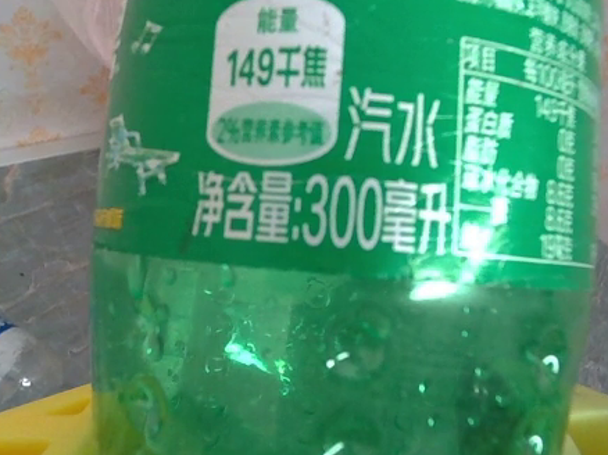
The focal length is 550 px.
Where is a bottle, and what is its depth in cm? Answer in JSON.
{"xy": [343, 261], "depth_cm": 5.5}
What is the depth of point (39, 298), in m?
0.411
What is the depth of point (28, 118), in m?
0.521
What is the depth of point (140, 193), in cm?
6.1
